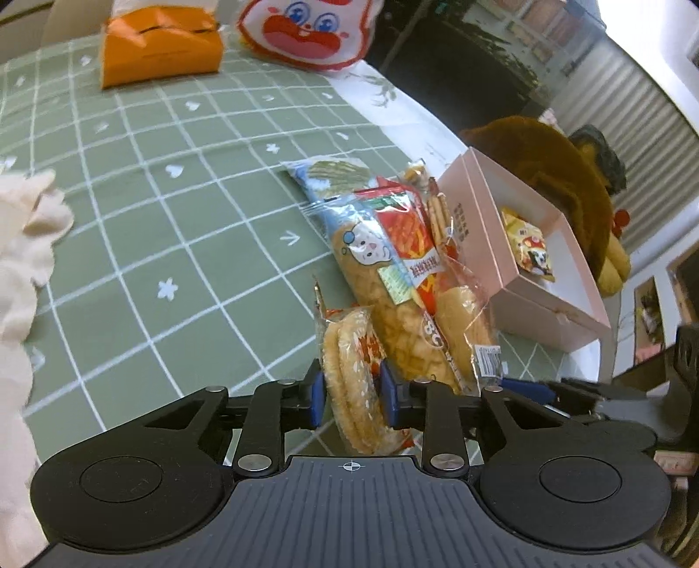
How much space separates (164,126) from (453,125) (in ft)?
6.822

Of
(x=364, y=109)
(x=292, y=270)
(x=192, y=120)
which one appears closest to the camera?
(x=292, y=270)

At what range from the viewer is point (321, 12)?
0.343 m

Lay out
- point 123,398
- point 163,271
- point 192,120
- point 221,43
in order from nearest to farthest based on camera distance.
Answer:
point 123,398
point 163,271
point 192,120
point 221,43

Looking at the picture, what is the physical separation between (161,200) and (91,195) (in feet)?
0.198

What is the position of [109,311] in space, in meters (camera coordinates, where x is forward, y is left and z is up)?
(0.154, 0.141, -0.013)

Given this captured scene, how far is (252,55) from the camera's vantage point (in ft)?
1.273

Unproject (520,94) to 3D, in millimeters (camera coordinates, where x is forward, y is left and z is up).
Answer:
(1497, -1007, 1149)

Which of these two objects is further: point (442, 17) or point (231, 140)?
point (442, 17)

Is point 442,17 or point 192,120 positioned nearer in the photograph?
point 192,120

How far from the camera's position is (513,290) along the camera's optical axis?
0.798 feet

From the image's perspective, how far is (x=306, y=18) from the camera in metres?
0.345

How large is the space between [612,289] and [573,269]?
1.849 metres

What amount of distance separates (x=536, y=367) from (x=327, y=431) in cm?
23.9

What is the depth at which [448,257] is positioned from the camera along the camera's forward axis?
0.899 ft

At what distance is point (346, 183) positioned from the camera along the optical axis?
277 mm

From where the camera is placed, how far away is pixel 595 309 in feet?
1.066

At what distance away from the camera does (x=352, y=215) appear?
24.3 centimetres

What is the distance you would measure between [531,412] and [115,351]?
193mm

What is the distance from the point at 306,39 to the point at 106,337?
0.460m

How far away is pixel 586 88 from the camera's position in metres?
2.894

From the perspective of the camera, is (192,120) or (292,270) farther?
(192,120)

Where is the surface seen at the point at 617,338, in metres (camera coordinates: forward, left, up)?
(2.370, -2.594, -0.483)
